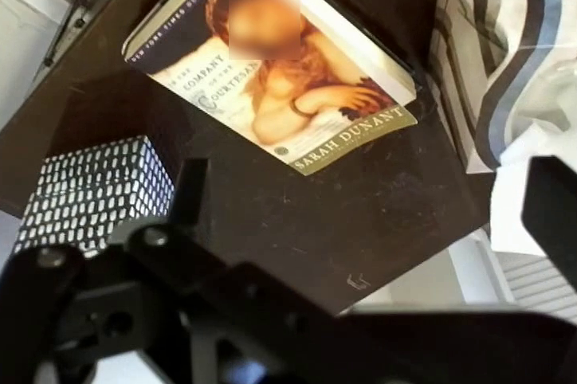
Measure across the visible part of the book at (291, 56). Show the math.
Real span ≈ 13.5 cm
Endpoints: (229, 127), (335, 7)
Apparent span = sqrt((335 - 229)^2 + (127 - 7)^2) = 160 px
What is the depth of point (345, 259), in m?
0.708
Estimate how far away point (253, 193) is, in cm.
63.1
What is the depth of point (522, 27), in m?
0.387
